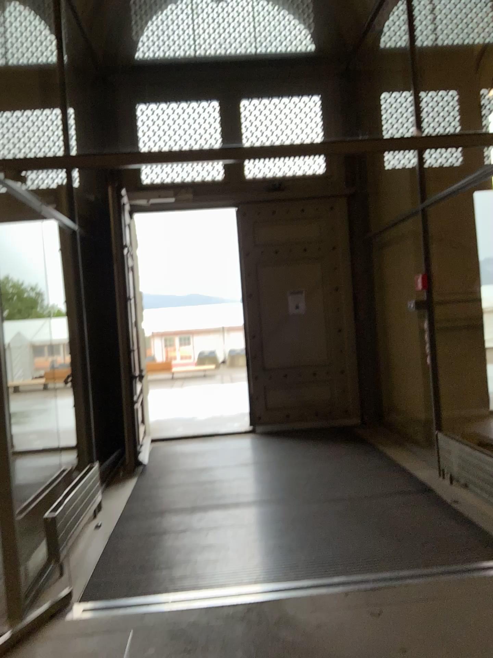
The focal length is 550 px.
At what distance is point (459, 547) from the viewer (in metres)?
3.27

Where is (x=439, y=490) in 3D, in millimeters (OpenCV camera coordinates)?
(1473, 1259, 4238)

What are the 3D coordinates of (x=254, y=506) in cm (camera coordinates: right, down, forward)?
(5, 138, 425)

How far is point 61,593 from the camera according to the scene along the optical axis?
3070mm

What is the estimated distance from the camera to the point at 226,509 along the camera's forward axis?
13.9 feet

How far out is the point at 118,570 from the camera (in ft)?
10.9

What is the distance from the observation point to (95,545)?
3.75 meters

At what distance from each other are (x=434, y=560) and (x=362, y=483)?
151 centimetres

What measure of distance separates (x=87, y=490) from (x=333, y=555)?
188 cm

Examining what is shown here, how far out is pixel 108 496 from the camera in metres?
4.86

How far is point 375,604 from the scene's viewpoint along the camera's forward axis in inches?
106

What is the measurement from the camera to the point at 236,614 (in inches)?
106

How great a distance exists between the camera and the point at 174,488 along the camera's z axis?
485cm

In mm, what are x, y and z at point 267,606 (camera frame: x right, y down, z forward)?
(97, 1389, 2742)
